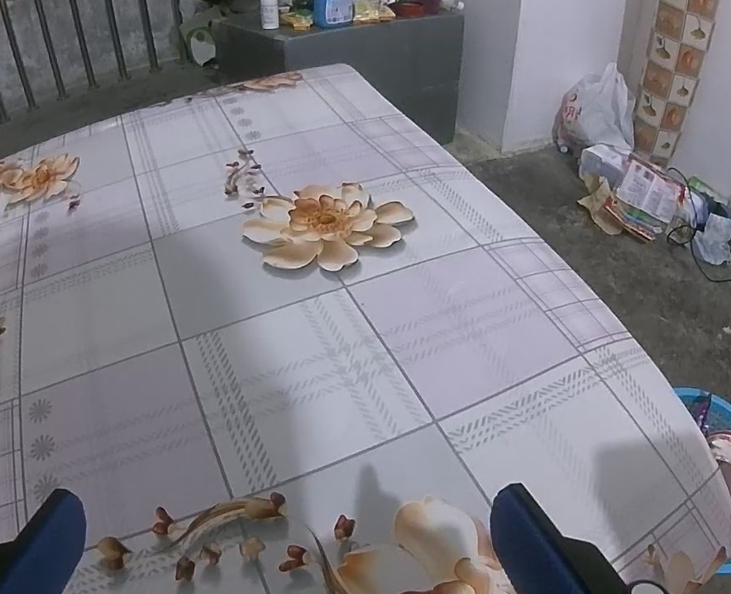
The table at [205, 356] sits 256 millimetres from the camera.
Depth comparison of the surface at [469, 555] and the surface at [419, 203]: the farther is the surface at [419, 203].
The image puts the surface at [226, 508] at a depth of 196 millimetres.
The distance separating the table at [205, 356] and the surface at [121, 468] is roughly 75 millimetres.
